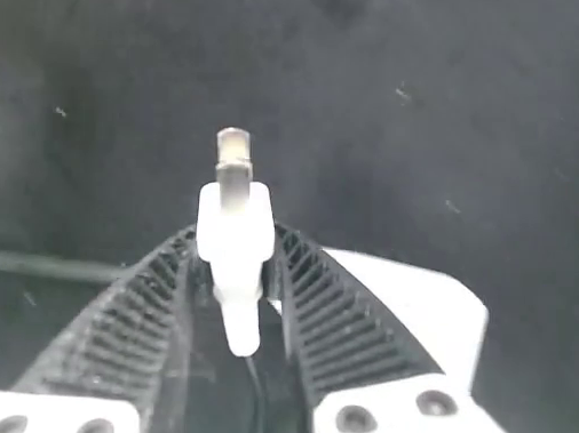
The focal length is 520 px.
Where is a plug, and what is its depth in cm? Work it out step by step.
Pixel: (234, 209)
Edge pixels: (197, 242), (274, 242)
Size in pixels = 274 - 197 = 77 px
True size ≈ 1.8 cm
Distance = focal length * true size / size in pixels = 520 * 1.8 / 77 = 12.2 cm
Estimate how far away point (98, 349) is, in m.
0.09
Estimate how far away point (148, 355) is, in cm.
8.6
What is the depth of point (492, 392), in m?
0.16
